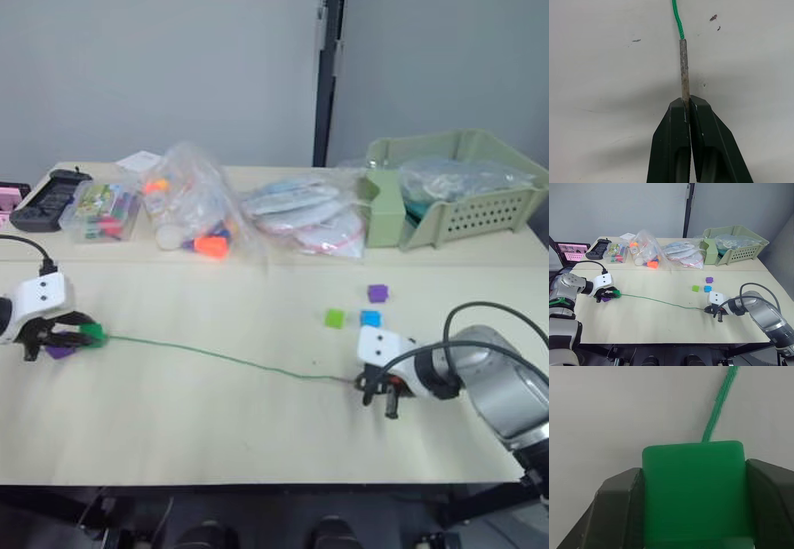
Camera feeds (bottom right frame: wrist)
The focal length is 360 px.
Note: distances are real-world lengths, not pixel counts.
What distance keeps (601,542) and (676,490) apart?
3.1 cm

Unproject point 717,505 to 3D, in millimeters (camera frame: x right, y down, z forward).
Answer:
(11, 12, 90)

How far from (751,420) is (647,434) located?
3.8 centimetres

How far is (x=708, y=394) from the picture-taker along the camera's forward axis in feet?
0.427

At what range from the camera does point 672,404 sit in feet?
0.436

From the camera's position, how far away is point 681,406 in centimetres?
13.2

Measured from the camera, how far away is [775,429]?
0.123 m

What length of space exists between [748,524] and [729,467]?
0.048ft

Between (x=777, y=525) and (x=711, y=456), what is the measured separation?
0.028 meters

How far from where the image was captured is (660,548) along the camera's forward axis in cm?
9.2

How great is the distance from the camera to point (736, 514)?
0.089 meters

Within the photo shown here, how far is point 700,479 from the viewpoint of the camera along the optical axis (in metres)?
0.092

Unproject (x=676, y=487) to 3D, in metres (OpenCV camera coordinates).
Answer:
(0.001, 0.008, 0.092)

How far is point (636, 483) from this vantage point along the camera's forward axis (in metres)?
0.082

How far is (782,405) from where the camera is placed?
0.407 ft

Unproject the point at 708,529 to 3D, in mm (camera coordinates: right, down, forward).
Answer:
(9, 18, 88)

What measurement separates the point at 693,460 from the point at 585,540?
0.038 m
